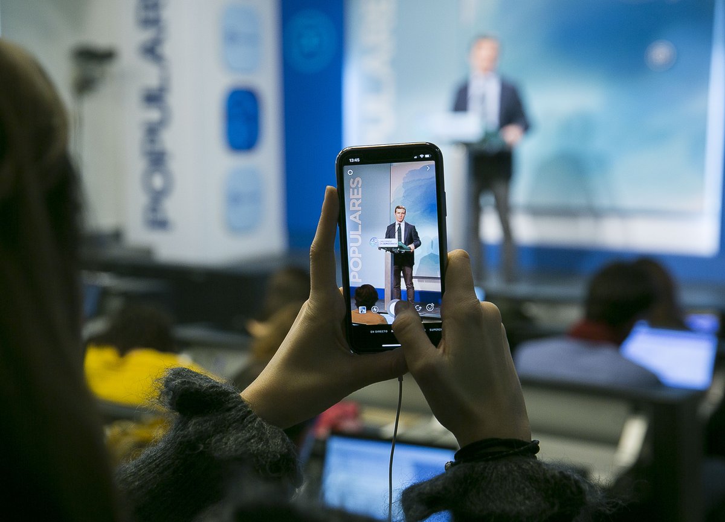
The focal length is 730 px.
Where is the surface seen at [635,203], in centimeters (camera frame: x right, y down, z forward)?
(202, -42, 544)

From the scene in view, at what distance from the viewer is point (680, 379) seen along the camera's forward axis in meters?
2.46

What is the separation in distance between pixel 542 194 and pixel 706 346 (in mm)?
3496

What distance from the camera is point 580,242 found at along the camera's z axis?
5715 millimetres

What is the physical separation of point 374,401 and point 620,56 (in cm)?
426

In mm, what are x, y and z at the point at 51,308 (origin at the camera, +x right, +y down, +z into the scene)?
(-180, 27, 425)

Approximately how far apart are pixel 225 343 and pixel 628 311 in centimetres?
140

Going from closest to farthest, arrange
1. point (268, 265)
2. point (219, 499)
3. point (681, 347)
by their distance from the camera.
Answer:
point (219, 499) < point (681, 347) < point (268, 265)

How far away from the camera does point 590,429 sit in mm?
1809

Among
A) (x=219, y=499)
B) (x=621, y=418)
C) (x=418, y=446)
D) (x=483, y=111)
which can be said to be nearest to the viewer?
(x=219, y=499)

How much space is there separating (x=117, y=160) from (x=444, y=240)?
6.63 metres

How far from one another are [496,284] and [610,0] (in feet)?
7.40

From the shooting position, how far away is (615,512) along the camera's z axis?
64 centimetres

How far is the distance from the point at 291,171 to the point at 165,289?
5.61 ft

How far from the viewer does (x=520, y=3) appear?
575 cm

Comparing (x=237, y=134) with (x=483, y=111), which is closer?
(x=483, y=111)

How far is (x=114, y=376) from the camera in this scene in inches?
80.5

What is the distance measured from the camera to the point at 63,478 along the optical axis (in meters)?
0.42

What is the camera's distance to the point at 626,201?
5473mm

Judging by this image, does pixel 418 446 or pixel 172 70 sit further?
pixel 172 70

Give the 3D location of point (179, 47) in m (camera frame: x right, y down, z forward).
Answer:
(-1.47, -1.72, 5.91)

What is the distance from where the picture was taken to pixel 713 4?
504 cm

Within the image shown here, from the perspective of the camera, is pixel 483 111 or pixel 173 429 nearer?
pixel 173 429
